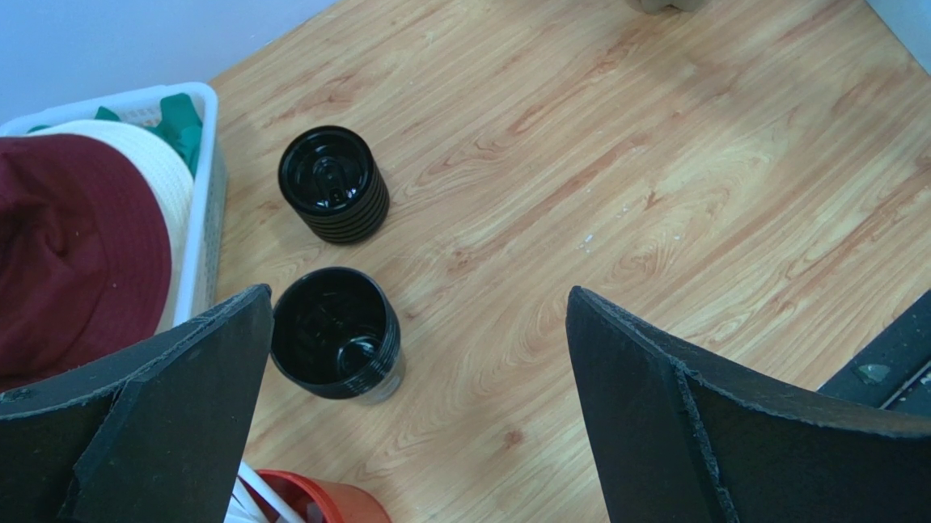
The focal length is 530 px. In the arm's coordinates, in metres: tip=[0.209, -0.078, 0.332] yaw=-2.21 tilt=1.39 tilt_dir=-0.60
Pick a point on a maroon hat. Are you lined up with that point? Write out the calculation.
Maroon hat: at (34, 265)
Spot straight below the gripper: (492, 454)
Error right in the image ≈ -0.305 m
Error up in the image ≈ 0.102 m
Image right, in the arm's axes = (cos(yaw), sin(yaw)) = (cos(-2.21), sin(-2.21)) = (-0.597, -0.803)
Image up, in the arm's axes = (-sin(yaw), cos(yaw)) = (0.803, -0.597)
Move = error right * image right + error up * image up = -0.305 * (-0.597, -0.803) + 0.102 * (0.803, -0.597) = (0.264, 0.184) m
Goal = tip + move = (0.209, -0.078) + (0.264, 0.184) = (0.473, 0.106) m
Distance to move = sqrt(0.264^2 + 0.184^2) = 0.322 m
Lined up (within 0.02 m)? 0.322 >= 0.02, so no
